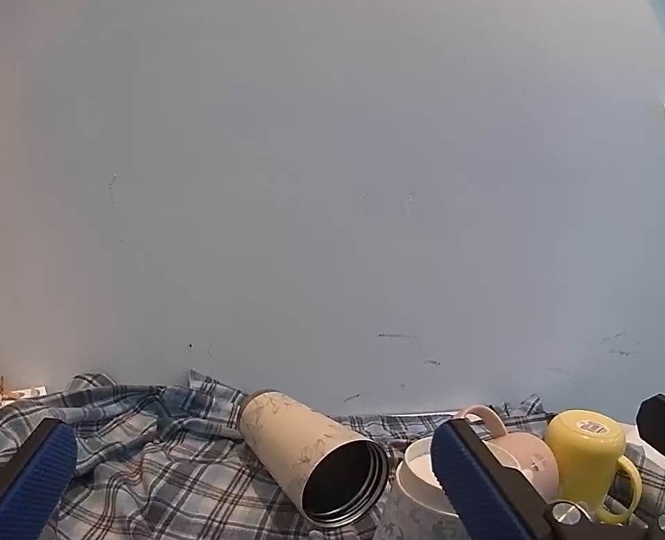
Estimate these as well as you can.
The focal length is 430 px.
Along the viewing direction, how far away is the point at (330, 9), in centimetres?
About 50.2 cm.
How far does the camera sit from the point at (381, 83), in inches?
Its depth is about 20.8 in.
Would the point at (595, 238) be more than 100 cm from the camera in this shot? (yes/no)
No
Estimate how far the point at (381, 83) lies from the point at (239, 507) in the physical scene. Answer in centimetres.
It's about 51.6 cm.
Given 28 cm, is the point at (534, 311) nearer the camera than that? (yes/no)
No
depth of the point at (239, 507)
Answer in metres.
Roughly 0.326 m from the viewpoint.
